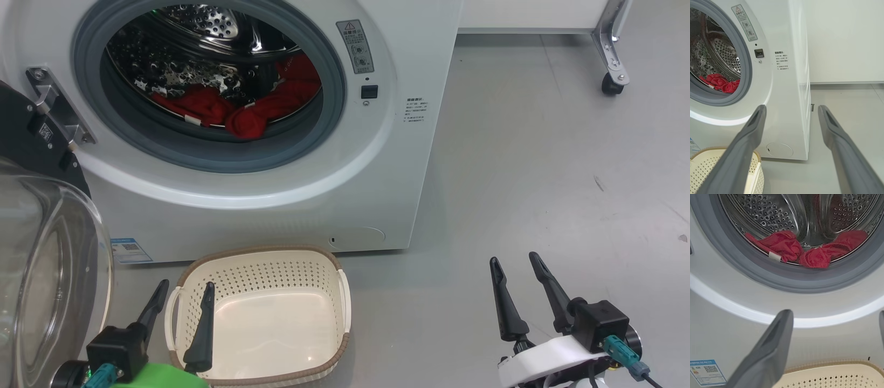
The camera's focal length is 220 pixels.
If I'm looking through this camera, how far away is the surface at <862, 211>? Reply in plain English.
Looking through the camera, the surface at <862, 211> is about 0.634 m away.
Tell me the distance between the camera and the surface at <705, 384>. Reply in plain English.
Seen from the camera, the surface at <705, 384> lies at a depth of 0.574 m.
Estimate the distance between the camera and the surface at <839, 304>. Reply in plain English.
Seen from the camera, the surface at <839, 304> lies at a depth of 0.421 m.
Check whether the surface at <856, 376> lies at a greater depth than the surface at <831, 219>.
no
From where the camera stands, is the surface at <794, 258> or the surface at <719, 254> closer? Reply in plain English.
Between the surface at <794, 258> and the surface at <719, 254>, the one more in the foreground is the surface at <719, 254>.
